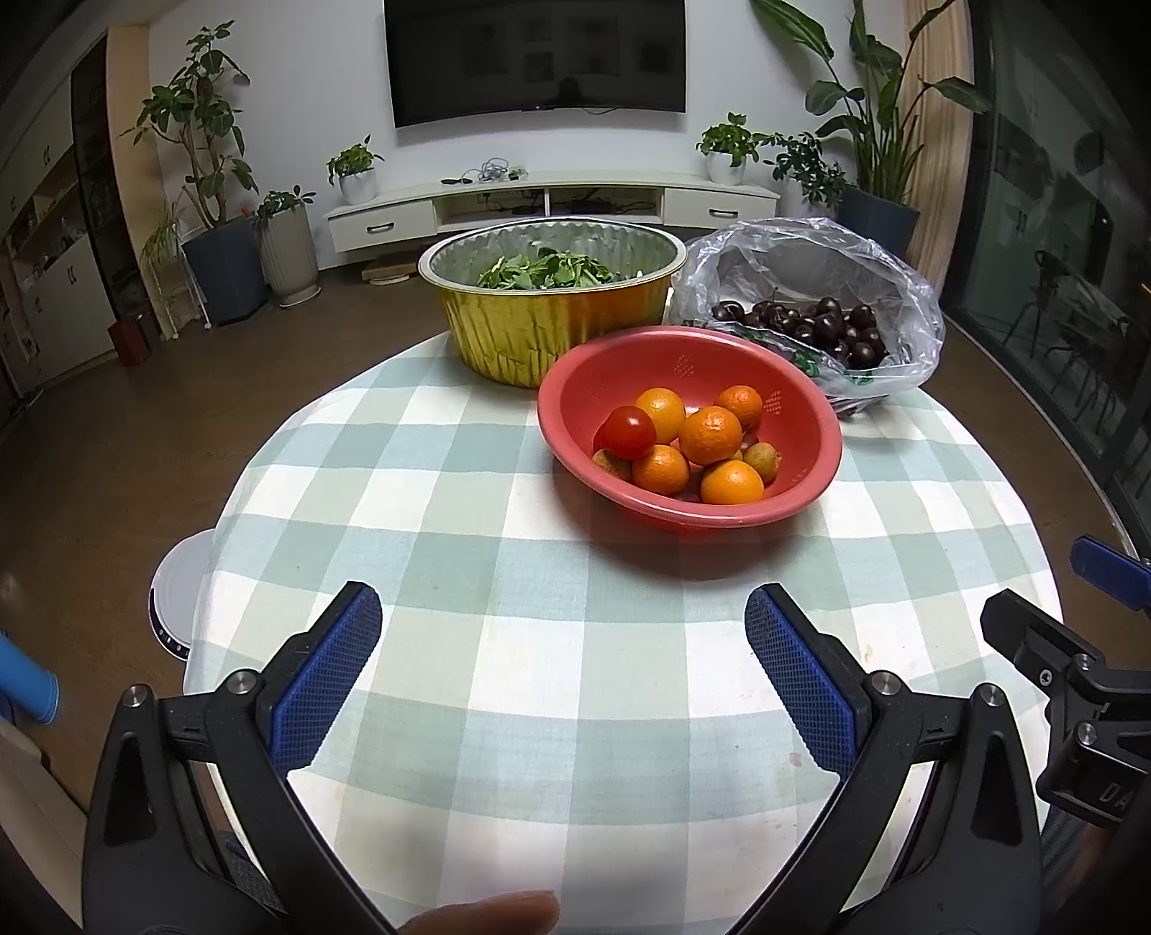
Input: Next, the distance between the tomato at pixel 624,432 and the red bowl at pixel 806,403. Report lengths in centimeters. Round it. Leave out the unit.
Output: 14
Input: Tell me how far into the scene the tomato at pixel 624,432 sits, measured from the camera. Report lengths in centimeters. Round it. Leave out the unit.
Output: 25
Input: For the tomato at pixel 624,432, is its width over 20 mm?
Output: Yes.
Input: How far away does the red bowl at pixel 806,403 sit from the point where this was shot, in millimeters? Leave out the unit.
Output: 271
